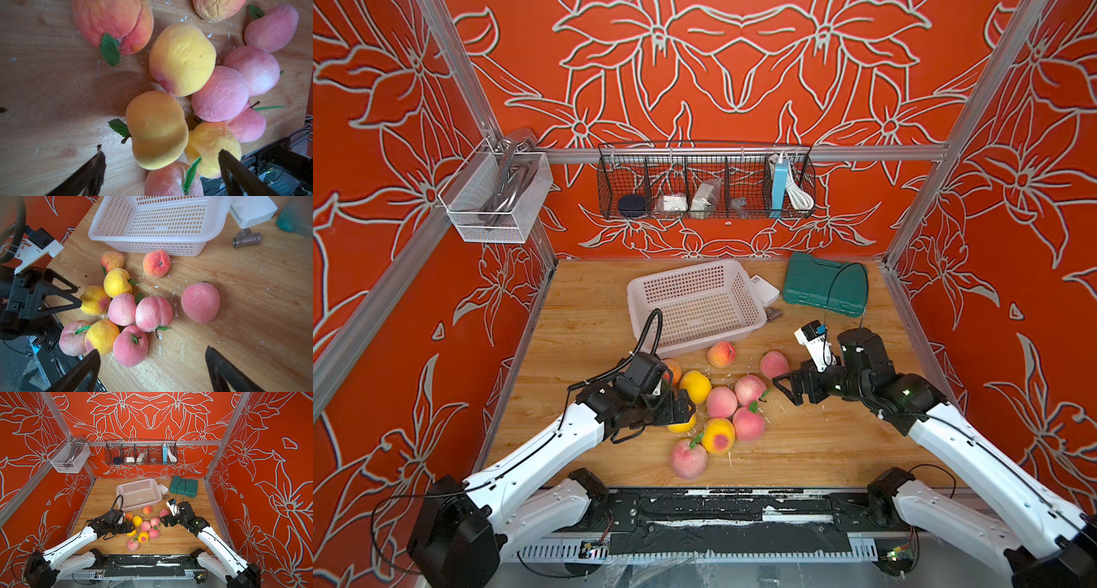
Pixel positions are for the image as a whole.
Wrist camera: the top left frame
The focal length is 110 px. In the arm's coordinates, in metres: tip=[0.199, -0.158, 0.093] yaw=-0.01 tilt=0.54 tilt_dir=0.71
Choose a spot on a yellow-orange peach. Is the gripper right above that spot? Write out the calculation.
Yellow-orange peach: at (157, 129)
Spot straight below the gripper: (154, 151)
Error right in the image: about 0.004 m
Error up in the image: about 0.019 m
Image right, in the arm's axes = (cos(yaw), sin(yaw)) = (cos(-0.01), sin(-0.01)) = (1.000, -0.010)
Image up, in the arm's axes = (-sin(yaw), cos(yaw)) = (0.010, 1.000)
Move = error right * image right + error up * image up = 0.004 * (1.000, -0.010) + 0.019 * (0.010, 1.000) = (0.004, 0.019) m
Target = tip + move = (0.199, -0.158) + (0.004, 0.019) = (0.203, -0.139) m
Length of the move = sqrt(0.004^2 + 0.019^2) = 0.019 m
Lined up (within 0.02 m)? 0.019 < 0.02, so yes
